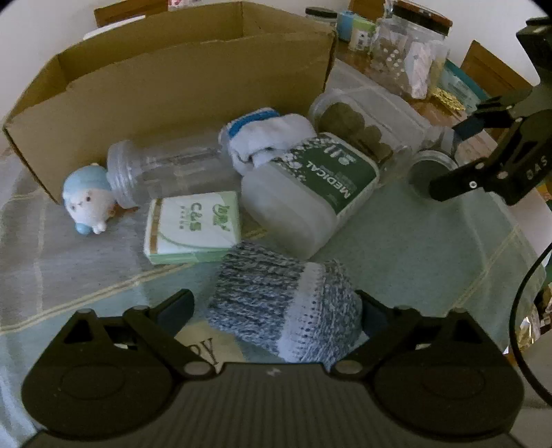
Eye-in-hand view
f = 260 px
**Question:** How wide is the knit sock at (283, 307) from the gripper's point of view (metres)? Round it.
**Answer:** 0.05 m

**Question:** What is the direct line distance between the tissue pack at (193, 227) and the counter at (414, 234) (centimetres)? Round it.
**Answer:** 17 cm

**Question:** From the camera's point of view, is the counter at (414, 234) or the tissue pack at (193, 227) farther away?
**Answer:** The counter

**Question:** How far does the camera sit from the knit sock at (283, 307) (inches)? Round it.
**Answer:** 5 in

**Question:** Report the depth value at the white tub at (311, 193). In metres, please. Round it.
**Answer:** 0.15 m

